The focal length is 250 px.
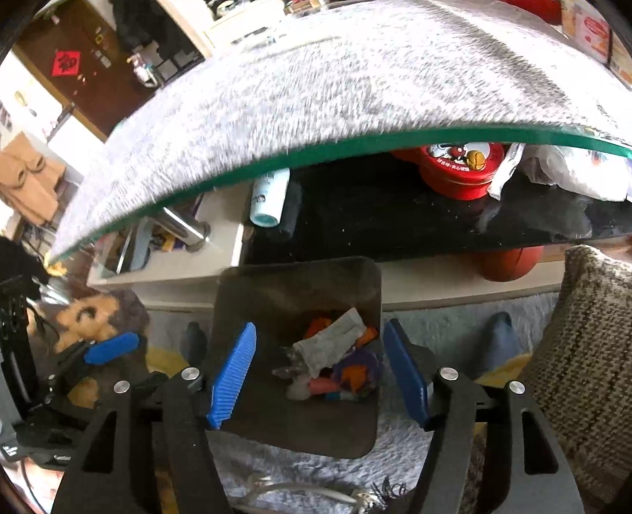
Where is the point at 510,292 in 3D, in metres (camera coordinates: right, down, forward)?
(0.324, 0.056, 0.322)

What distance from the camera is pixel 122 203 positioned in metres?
0.160

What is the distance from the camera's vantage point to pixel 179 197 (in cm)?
13.6

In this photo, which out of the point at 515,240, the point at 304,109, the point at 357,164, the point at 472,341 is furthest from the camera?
the point at 472,341

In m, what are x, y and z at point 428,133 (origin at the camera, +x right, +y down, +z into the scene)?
(0.045, -0.050, 0.086)

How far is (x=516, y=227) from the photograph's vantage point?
21.7 centimetres

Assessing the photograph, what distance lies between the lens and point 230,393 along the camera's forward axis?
0.078 metres

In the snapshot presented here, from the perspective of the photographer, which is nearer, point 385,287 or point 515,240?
point 515,240

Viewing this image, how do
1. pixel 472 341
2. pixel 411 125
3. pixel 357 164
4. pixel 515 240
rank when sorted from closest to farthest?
pixel 411 125 → pixel 515 240 → pixel 357 164 → pixel 472 341

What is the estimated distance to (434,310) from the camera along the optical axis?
398 millimetres

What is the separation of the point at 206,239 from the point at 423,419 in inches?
13.64

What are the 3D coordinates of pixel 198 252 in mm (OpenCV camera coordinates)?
(-172, -7, 338)

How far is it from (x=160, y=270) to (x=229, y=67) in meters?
0.323

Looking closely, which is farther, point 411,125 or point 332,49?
point 332,49

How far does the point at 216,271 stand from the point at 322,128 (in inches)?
10.33

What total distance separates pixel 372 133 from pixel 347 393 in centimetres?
39.4

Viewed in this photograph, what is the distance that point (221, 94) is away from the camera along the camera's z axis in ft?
0.588

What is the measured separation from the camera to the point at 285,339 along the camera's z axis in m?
0.437

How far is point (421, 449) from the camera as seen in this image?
0.304m

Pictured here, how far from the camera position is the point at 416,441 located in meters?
0.315

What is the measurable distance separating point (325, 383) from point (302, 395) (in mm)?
44

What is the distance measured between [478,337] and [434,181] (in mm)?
284

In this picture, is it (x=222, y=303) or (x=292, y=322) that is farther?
(x=292, y=322)
